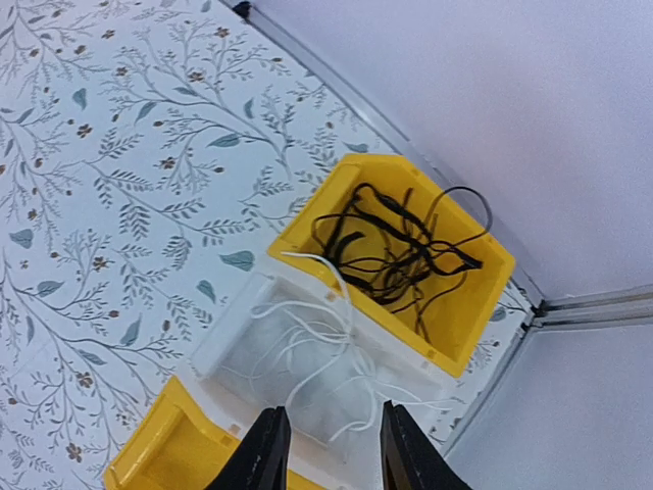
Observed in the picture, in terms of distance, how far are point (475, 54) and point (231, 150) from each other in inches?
9.56

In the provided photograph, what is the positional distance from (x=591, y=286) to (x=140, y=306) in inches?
18.65

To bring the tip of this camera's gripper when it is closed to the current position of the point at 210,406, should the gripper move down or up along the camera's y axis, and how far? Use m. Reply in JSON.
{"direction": "down", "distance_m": 0.053}

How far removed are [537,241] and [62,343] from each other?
50.0 centimetres

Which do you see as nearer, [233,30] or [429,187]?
[429,187]

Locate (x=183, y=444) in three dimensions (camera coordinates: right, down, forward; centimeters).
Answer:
(-12.6, 17.5, 25.0)

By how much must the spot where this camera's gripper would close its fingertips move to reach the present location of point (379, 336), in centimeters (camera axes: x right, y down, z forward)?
(3.5, 1.3, 14.5)

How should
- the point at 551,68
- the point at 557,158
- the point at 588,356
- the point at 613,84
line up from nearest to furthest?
the point at 613,84 < the point at 551,68 < the point at 557,158 < the point at 588,356

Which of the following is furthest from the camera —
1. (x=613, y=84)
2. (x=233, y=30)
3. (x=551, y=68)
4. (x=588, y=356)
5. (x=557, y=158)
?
(x=233, y=30)

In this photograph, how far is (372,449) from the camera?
23.2 cm

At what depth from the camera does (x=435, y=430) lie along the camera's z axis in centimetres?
31.0

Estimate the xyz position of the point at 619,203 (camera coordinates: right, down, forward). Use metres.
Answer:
(0.265, -0.036, 0.237)

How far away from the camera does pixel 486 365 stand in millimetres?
341

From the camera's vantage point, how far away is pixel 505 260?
28.1 cm

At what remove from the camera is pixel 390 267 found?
0.314m

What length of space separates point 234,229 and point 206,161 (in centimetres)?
7.3

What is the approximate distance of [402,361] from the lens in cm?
24.2

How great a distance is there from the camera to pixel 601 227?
10.62 inches

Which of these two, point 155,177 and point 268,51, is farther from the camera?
point 268,51

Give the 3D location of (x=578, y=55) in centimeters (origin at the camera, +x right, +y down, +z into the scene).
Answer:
(18.5, -13.8, 18.5)

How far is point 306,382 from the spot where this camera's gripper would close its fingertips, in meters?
0.209

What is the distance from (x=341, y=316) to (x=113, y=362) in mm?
203

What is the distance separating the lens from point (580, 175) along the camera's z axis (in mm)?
254

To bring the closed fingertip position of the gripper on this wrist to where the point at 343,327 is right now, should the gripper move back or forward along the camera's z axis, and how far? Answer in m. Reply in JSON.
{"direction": "forward", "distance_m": 0.154}

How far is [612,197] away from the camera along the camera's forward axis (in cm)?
24.0

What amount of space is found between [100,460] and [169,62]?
411mm

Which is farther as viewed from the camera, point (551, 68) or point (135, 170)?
point (135, 170)
